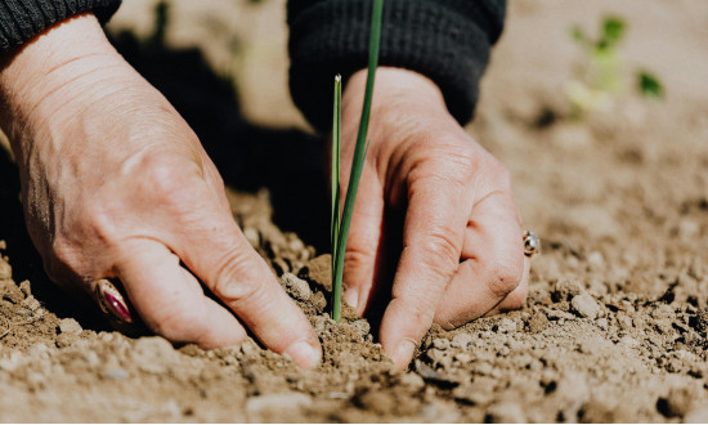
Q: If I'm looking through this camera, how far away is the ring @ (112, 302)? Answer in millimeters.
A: 312 mm.
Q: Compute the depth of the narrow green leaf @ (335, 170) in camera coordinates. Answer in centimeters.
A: 33.2 cm.
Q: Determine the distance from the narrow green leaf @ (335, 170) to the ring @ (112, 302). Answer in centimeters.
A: 10.2 cm.
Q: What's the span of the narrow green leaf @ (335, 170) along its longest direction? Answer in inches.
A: 3.4 in.
